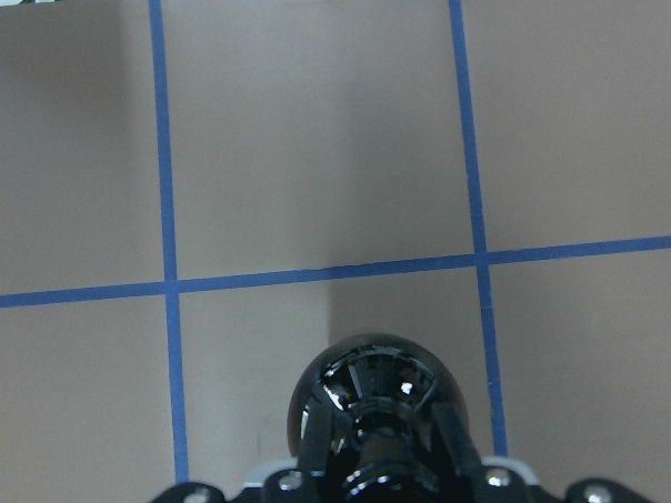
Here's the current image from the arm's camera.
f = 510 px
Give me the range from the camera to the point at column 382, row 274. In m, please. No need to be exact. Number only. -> 0.40
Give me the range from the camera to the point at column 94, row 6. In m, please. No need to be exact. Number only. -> 0.42
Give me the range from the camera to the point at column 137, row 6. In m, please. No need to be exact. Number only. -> 0.42
